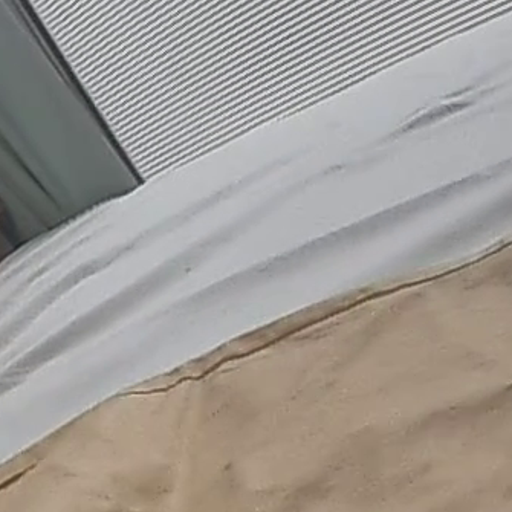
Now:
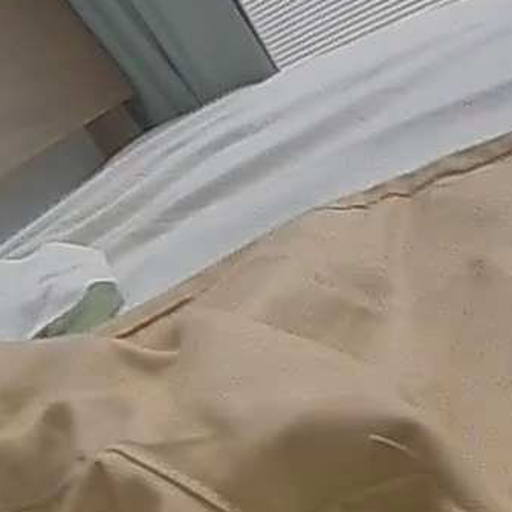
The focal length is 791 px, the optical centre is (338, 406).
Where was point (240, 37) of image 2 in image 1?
[101, 151]
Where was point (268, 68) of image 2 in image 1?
[129, 181]
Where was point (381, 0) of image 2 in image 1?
[232, 111]
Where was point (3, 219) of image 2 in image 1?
out of view
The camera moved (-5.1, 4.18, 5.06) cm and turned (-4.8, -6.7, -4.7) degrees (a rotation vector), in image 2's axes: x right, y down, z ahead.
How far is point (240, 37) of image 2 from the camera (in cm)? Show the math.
Match in image 1: (101, 151)
Lens distortion: too large to triangulate
Depth by eye ≈ 122.4 cm
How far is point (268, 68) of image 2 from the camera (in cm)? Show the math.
Match in image 1: (129, 181)
Lens distortion: too large to triangulate
Depth by eye ≈ 124.7 cm
